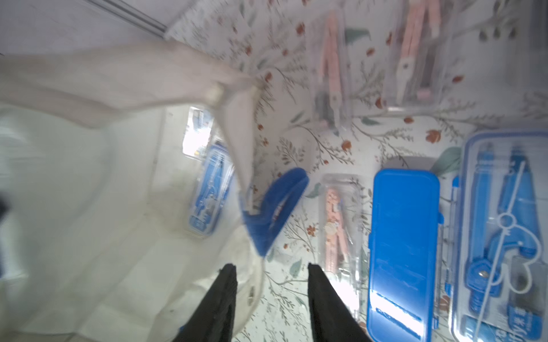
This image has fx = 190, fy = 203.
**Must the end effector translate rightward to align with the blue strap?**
yes

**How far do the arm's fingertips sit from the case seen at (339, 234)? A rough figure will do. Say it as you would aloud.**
sixteen centimetres

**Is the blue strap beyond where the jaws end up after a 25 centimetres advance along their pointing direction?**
no

